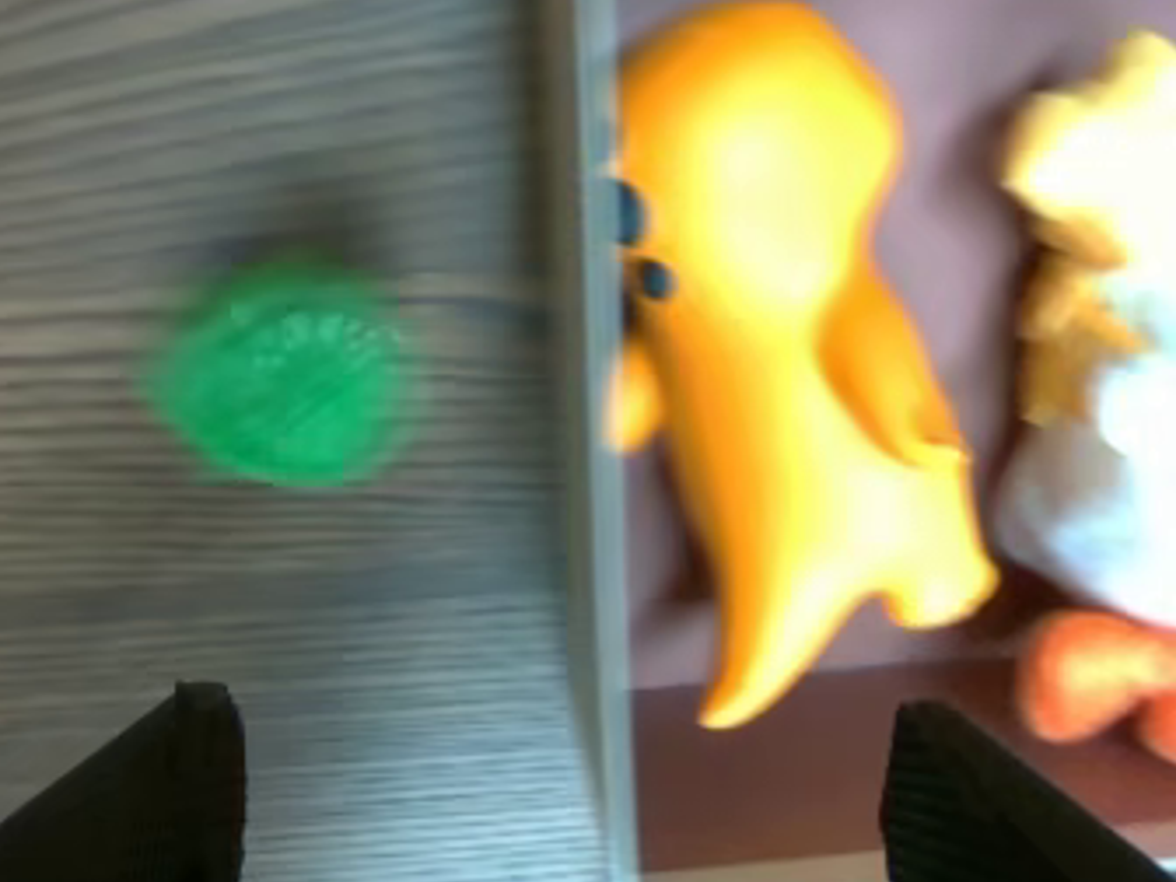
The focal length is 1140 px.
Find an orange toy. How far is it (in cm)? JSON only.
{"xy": [771, 355], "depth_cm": 22.5}
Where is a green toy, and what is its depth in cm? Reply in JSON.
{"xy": [274, 379], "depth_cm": 22.2}
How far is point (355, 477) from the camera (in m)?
0.28
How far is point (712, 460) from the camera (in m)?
0.24
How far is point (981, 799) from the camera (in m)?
0.07
